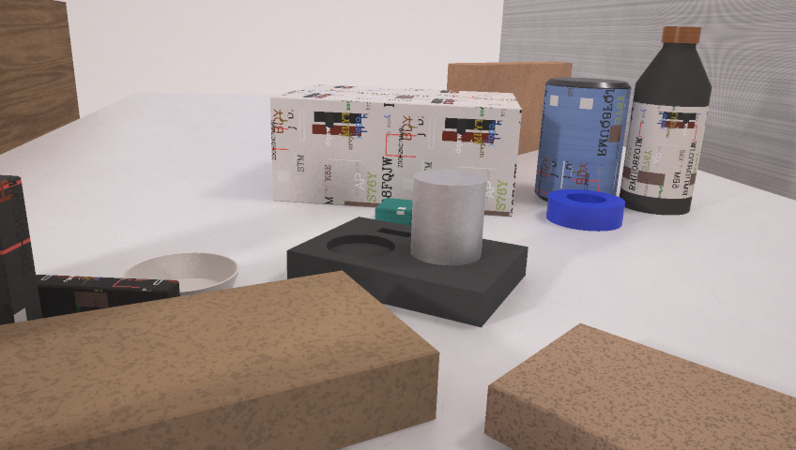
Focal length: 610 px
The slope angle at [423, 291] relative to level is 90 deg.
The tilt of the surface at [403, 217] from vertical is 0 deg.
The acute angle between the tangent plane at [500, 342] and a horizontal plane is 0 deg.
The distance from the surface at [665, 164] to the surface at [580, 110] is 8.6 cm.
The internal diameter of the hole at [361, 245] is 4.2 cm.
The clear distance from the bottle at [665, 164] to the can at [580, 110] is 0.3 cm.
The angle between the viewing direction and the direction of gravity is 73 deg.
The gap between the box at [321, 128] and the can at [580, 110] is 2.4 cm.
